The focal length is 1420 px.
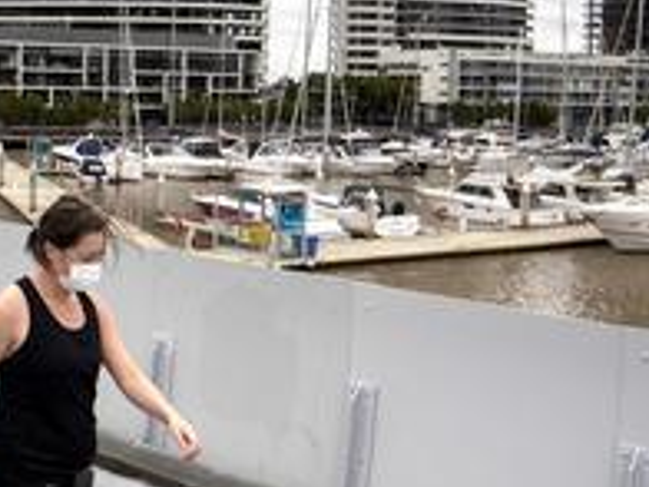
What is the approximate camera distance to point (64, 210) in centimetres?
409

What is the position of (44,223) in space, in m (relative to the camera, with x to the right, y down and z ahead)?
(-0.82, -0.06, 4.11)

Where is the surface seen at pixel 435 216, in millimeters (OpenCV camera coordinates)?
(4209, -995, 56398)

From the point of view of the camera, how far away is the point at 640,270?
1748 inches

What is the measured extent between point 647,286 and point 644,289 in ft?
2.11

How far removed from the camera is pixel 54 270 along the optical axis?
4063 mm

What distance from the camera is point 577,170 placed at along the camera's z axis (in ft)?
260

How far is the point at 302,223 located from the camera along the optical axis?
1677 inches

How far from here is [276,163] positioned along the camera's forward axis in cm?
7759

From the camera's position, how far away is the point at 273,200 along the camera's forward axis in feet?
155

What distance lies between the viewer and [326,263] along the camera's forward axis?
4212cm

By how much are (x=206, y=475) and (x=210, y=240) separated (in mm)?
40679

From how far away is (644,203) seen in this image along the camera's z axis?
4850cm

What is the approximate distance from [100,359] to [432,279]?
37600 mm

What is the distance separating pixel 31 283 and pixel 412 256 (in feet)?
134

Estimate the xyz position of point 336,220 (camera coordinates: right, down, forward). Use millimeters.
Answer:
(331, -769, 48977)

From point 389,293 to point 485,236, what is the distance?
42460mm
